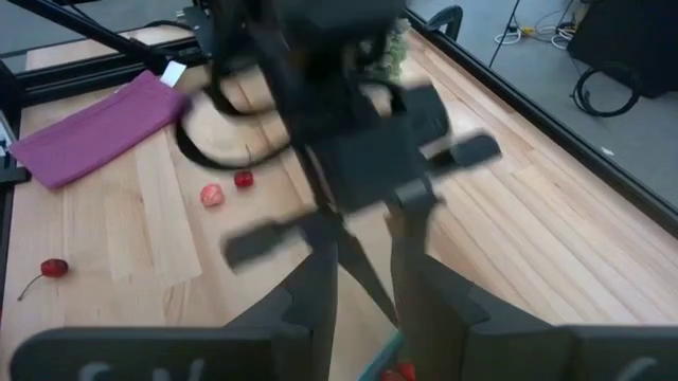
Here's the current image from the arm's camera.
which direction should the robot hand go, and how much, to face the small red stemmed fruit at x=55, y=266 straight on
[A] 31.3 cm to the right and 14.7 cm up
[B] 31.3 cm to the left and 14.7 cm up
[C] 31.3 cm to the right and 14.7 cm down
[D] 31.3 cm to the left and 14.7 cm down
D
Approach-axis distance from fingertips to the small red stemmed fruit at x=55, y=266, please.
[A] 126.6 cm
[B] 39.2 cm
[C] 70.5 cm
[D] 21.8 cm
D
